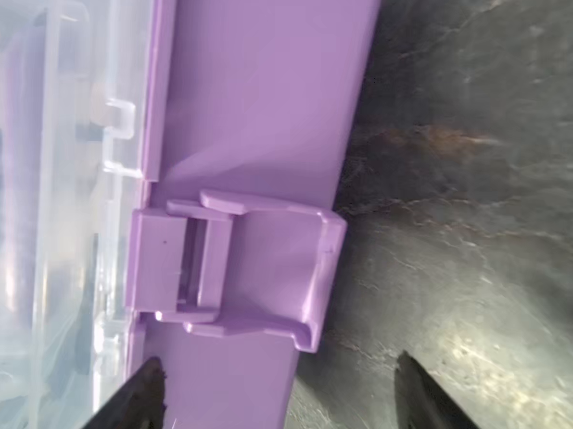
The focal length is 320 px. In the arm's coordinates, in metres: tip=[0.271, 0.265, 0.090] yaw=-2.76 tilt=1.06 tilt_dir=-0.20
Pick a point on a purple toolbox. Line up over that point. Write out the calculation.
Purple toolbox: pixel (157, 47)
Where the gripper would land: (431, 326)
Gap right in the picture ≈ -0.004 m
Gap up in the picture ≈ 0.086 m
Picture right, in the arm's axes = (cos(yaw), sin(yaw)) = (cos(-2.76), sin(-2.76)) = (-0.928, -0.372)
Picture up, in the arm's axes = (-sin(yaw), cos(yaw)) = (0.372, -0.928)
Move = gap right × picture right + gap up × picture up = -0.004 × (-0.928, -0.372) + 0.086 × (0.372, -0.928) = (0.036, -0.078) m
New position = tip + move = (0.271, 0.265) + (0.036, -0.078) = (0.307, 0.187) m
Length of the move = √(0.036² + (-0.078)²) = 0.086 m
Lined up before moving (within 0.02 m)? 0.086 ≥ 0.02, so no
